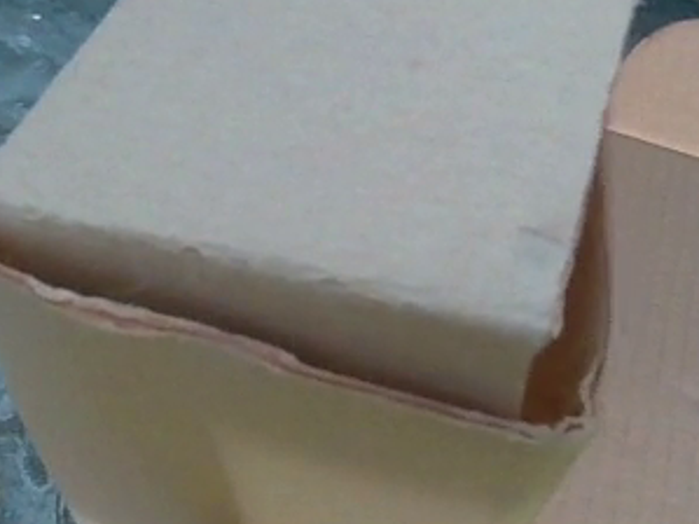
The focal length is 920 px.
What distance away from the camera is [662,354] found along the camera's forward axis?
0.609ft

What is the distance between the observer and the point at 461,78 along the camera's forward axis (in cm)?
6.3

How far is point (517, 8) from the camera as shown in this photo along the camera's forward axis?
0.067m

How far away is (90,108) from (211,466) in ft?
0.098

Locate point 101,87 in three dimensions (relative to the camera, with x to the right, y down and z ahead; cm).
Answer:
(-1.7, -1.2, 6.3)

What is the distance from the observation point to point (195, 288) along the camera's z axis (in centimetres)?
5.7

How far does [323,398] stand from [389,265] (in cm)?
1.1

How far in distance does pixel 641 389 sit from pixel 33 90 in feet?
0.497

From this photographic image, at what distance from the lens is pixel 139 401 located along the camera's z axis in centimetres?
6.8

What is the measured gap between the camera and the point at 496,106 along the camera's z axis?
6.2cm

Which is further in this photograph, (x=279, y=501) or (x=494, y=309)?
(x=279, y=501)

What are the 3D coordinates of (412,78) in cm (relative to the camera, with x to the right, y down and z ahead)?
(0.4, -1.3, 6.3)

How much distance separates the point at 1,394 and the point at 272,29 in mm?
123

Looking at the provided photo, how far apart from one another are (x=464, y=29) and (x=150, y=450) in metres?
0.041

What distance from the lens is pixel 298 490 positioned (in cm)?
7.2

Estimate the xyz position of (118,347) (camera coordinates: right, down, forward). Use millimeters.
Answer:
(-16, 6, 62)

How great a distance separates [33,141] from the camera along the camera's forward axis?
0.060 m

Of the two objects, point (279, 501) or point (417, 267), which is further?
point (279, 501)

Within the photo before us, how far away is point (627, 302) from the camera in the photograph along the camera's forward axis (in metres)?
0.193
